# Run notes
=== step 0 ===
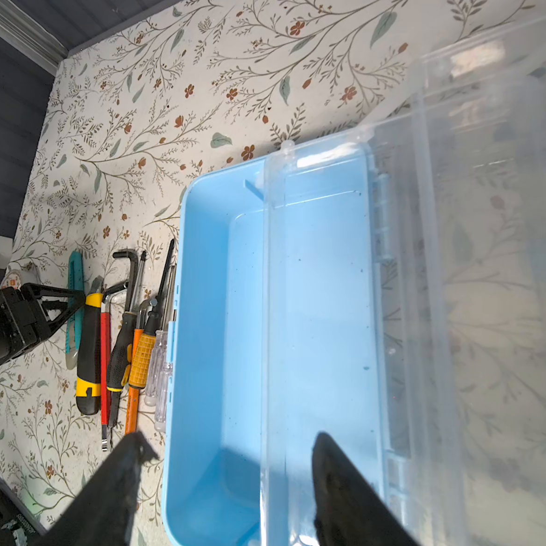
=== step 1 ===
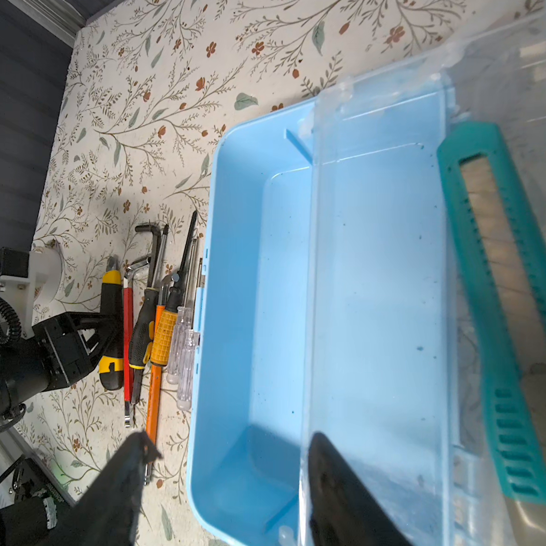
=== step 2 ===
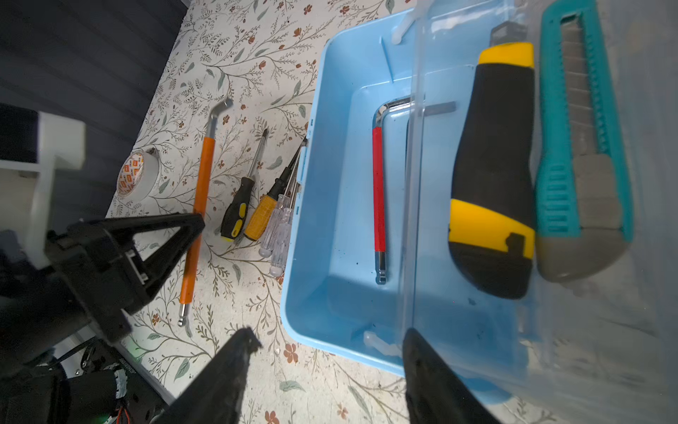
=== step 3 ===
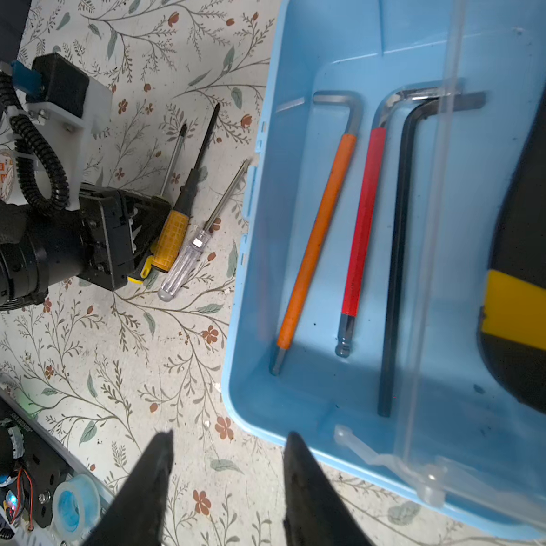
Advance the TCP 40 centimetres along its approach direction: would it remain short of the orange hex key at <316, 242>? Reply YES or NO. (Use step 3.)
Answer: NO
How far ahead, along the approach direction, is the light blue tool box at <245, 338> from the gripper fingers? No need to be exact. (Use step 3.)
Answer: 10 centimetres from the fingertips.
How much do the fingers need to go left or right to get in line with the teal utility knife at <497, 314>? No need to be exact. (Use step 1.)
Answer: 11 centimetres right, approximately.
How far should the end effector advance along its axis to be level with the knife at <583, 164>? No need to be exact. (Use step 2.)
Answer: 5 centimetres ahead.
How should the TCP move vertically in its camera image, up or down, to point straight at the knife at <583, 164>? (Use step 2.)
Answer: Up, in the camera frame.
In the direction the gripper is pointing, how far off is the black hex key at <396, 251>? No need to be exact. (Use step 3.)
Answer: Approx. 13 centimetres.
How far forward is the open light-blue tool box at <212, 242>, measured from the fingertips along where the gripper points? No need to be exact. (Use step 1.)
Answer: Something like 16 centimetres.
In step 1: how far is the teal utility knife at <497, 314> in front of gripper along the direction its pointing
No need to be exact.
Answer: Roughly 4 centimetres.
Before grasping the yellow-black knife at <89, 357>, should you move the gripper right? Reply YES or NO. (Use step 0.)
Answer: NO
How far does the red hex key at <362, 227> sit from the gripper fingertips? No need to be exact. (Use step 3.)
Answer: About 18 centimetres.
